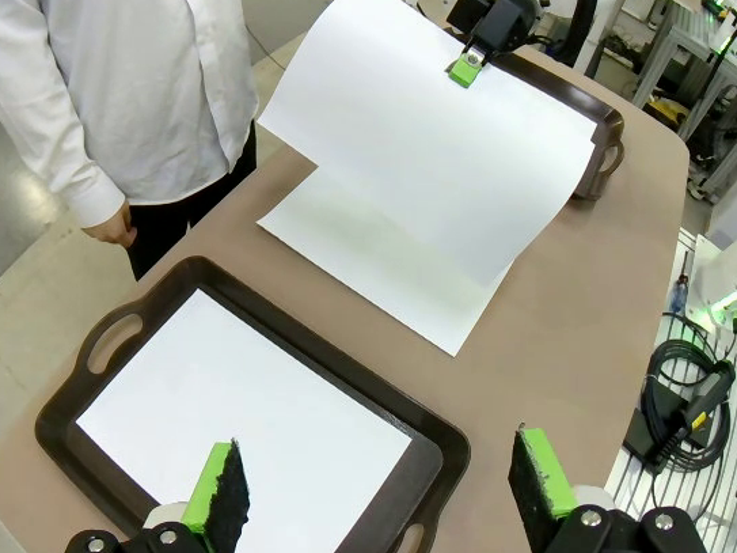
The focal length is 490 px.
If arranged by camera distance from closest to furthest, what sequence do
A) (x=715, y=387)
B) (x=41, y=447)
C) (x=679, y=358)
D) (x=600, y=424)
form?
(x=41, y=447) < (x=600, y=424) < (x=715, y=387) < (x=679, y=358)

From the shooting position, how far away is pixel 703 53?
66.19 inches

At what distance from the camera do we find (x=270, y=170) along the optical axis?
66.6 centimetres

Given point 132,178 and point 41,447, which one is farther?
point 132,178

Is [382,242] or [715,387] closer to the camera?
[382,242]

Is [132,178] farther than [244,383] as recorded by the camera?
Yes

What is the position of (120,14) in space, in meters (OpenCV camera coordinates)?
(-0.306, -0.331, 0.497)

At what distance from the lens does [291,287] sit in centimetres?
57.5

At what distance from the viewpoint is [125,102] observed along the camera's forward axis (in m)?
0.59

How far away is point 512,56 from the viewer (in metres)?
0.86

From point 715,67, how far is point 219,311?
2.27 m

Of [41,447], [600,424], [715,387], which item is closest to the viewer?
[41,447]

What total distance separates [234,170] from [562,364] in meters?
0.68

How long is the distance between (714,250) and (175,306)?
1052mm

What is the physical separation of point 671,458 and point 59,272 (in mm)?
1798

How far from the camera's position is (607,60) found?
263.3cm

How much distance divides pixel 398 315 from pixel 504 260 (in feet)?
0.50

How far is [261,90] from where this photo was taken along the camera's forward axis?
82.44 inches

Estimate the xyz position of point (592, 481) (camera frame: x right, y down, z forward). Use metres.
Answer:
(0.262, 0.235, 0.495)

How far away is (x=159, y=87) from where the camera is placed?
60.9 centimetres

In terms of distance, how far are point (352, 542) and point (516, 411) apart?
9.29 inches

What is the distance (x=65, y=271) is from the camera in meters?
1.48

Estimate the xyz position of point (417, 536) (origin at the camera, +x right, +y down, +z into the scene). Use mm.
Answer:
(50, 255, 437)
